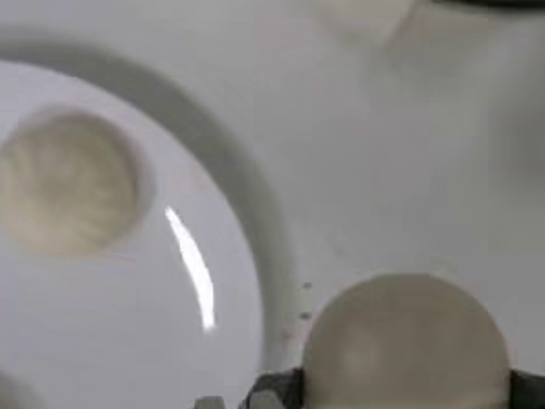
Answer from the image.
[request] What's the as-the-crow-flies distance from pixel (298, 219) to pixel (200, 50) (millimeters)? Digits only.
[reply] 127
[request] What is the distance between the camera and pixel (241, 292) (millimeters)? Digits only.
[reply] 406
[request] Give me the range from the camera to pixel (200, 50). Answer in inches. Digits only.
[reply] 16
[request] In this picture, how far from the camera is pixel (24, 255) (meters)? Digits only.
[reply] 0.41
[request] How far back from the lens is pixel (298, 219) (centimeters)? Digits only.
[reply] 42
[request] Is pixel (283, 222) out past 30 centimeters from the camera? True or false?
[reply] True.
